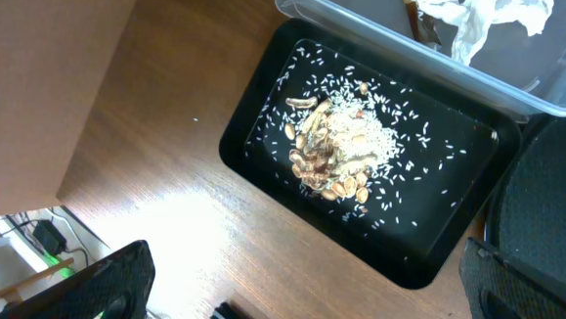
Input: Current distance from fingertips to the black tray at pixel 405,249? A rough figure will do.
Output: 28 centimeters
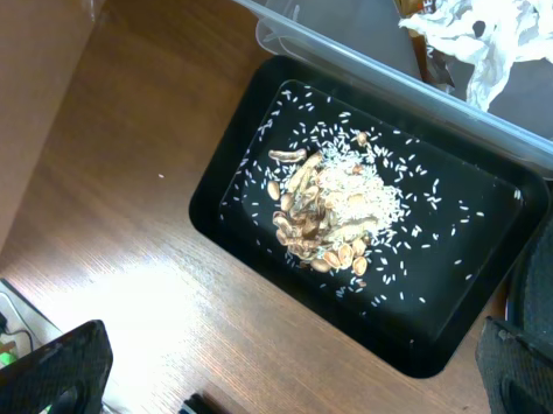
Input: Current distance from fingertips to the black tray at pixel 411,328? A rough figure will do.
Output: 28 centimeters
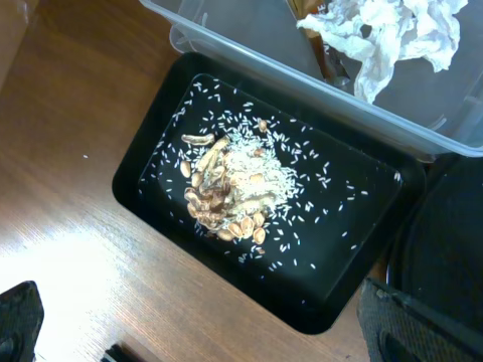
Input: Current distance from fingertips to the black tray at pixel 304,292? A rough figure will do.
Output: 28 centimeters
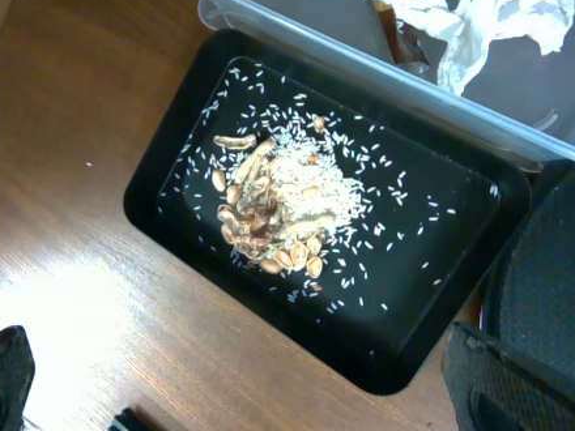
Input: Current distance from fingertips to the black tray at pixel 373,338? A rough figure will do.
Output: 28 centimeters
